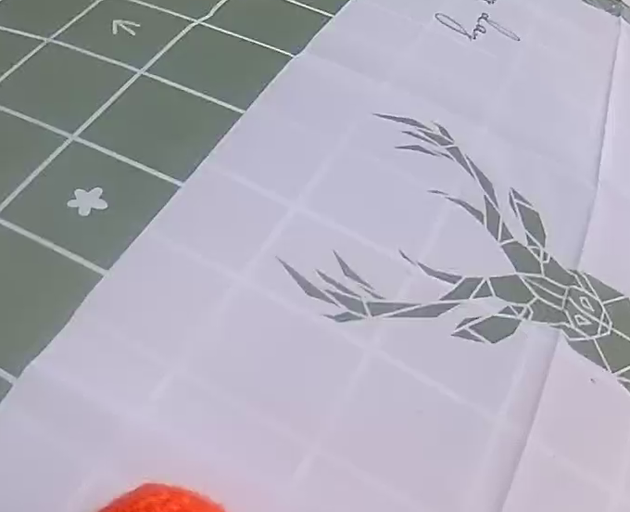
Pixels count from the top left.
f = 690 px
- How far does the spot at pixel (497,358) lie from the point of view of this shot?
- approx. 22.4cm
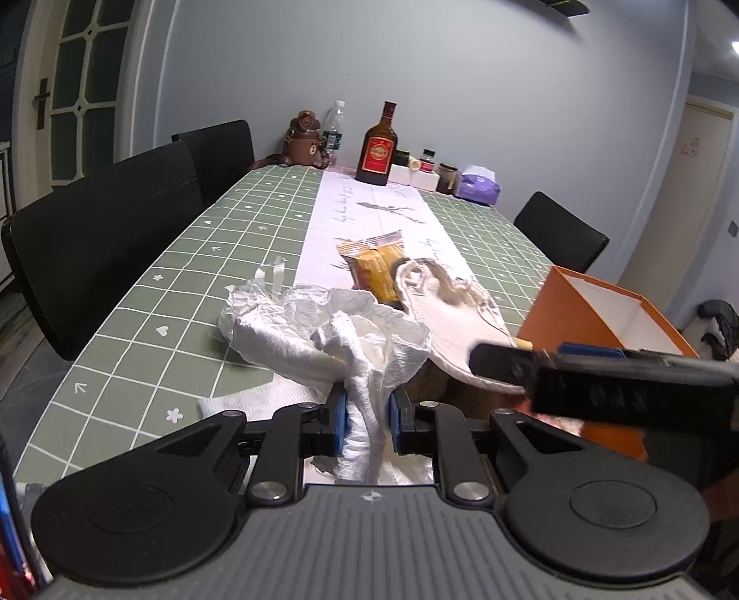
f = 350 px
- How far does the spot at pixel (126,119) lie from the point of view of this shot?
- approx. 87.6cm
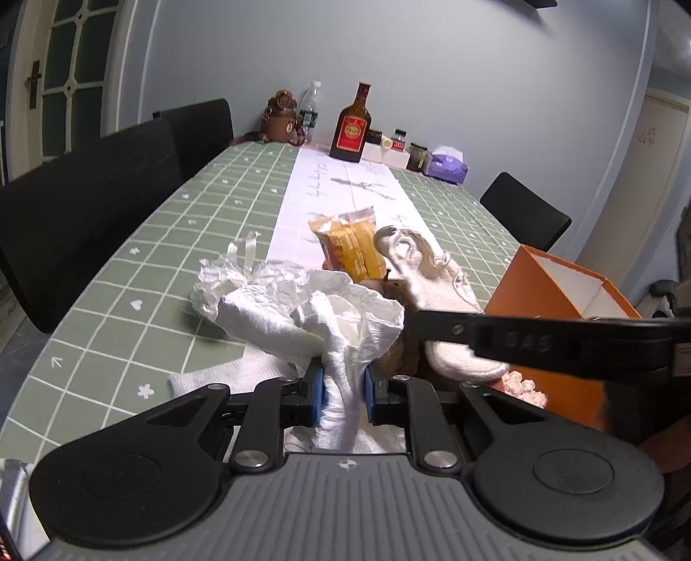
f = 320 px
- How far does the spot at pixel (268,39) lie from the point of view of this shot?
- approx. 81.0cm
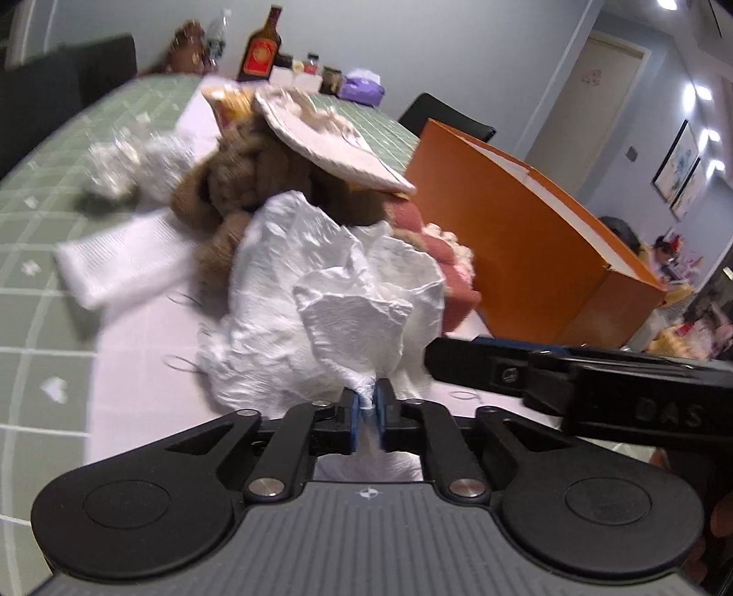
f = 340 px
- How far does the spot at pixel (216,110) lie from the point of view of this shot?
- approx. 25.6cm
